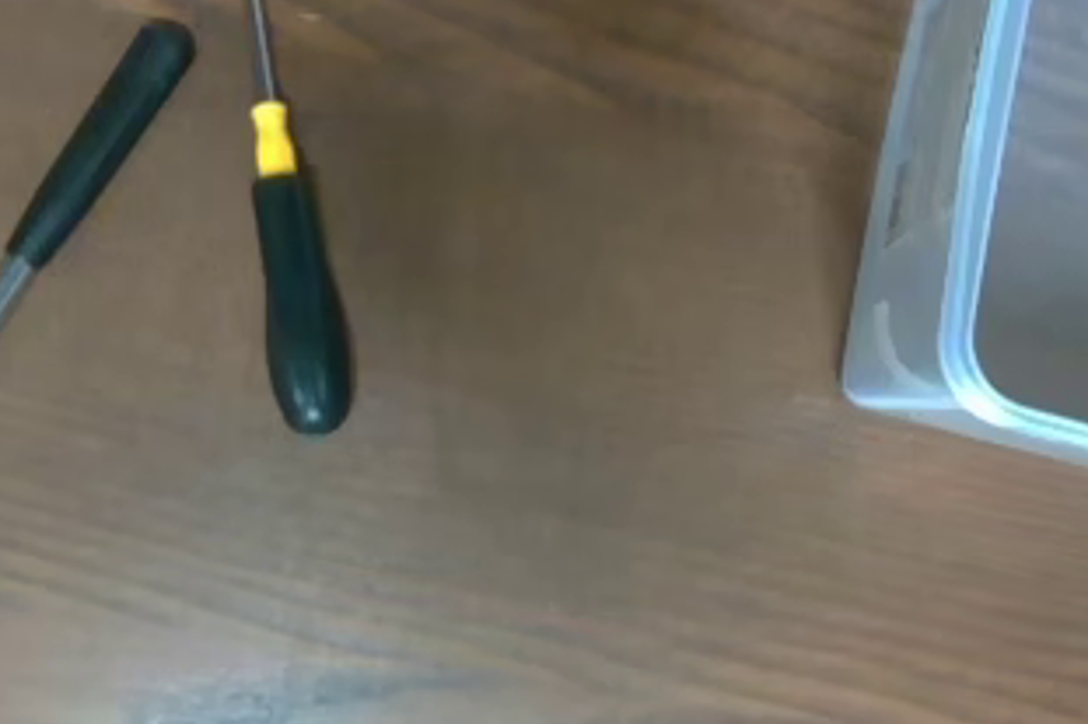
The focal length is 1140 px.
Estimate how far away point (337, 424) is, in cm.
33.6
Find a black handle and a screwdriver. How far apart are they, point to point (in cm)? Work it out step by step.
Black handle: at (162, 50), depth ≈ 33.9 cm
Screwdriver: at (309, 351), depth ≈ 33.0 cm
Difference across the image ≈ 10.2 cm
Depth difference = 33.9 - 33.0 = 0.9 cm
Straight-line distance = √(difference across the image² + depth difference²) = √(10.2² + 0.9²) = 10.2 cm
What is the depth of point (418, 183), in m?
0.351
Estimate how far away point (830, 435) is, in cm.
35.8
